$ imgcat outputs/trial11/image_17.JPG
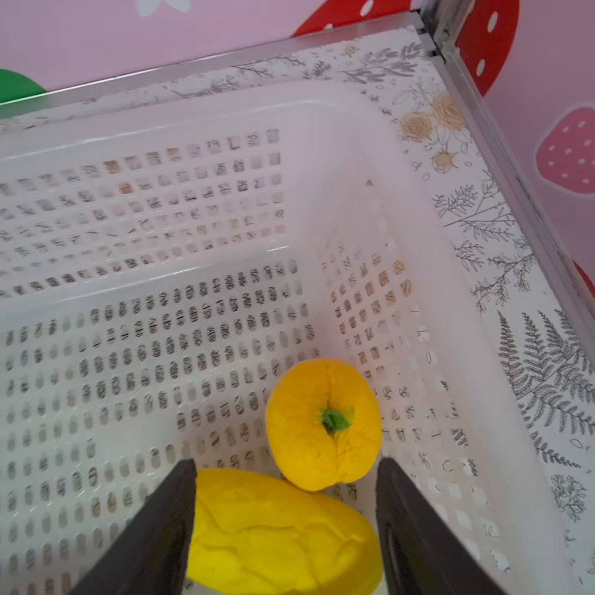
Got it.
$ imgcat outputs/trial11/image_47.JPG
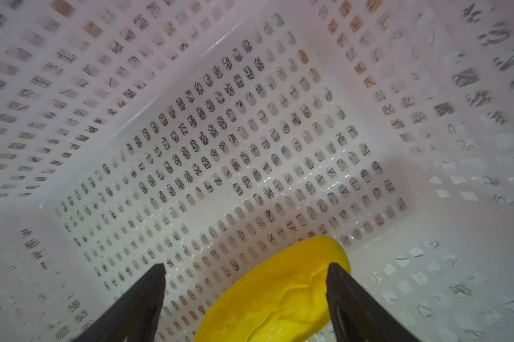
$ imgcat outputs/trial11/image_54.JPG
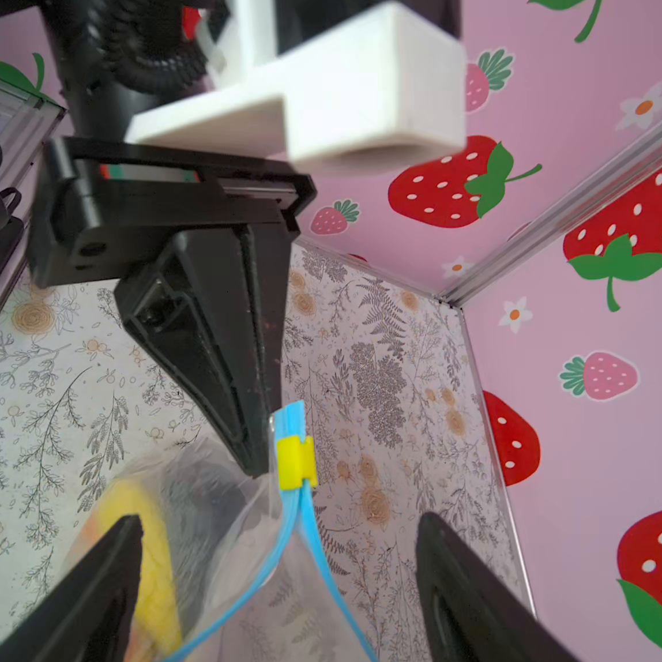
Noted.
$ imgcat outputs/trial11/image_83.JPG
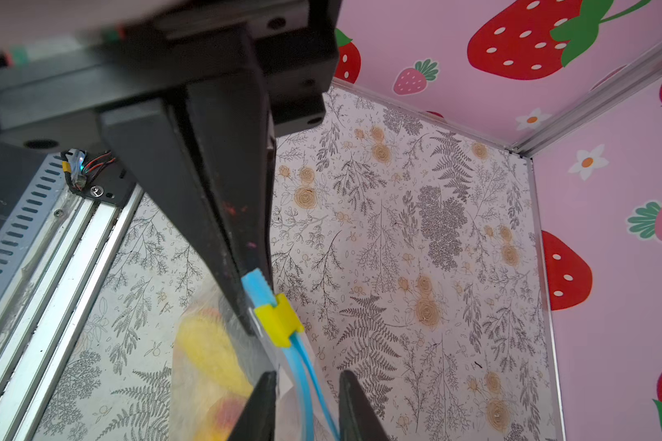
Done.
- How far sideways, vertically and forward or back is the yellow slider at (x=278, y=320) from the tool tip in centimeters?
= 0.8 left, then 2.4 up, then 0.5 forward
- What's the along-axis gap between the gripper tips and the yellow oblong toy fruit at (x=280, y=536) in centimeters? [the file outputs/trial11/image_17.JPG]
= 2.9
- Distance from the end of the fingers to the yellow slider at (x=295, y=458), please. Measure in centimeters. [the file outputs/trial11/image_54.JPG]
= 2.7
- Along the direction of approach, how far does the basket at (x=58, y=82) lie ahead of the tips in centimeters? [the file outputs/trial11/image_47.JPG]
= 6.4
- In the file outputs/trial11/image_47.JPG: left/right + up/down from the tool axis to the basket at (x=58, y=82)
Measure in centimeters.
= 10.9 left, then 7.4 up
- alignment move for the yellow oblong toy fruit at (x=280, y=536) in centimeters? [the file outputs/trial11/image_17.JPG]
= 0.1 left, then 8.0 down
